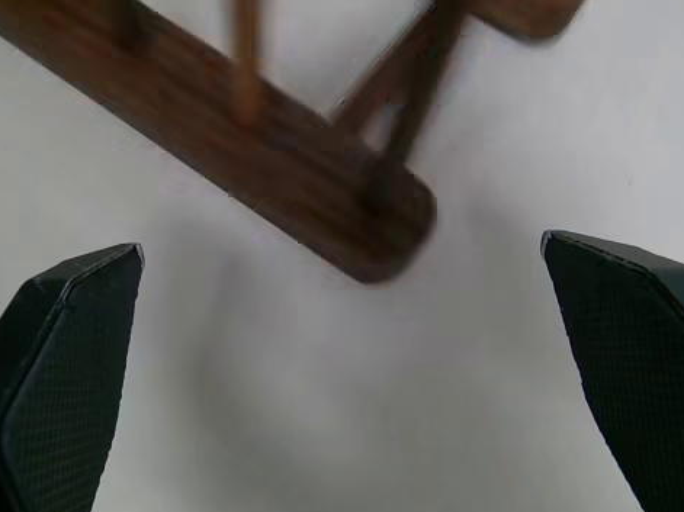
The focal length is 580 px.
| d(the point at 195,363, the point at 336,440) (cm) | 3.7 |
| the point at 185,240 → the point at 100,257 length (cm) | 6.0 |
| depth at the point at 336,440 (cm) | 13.4 |
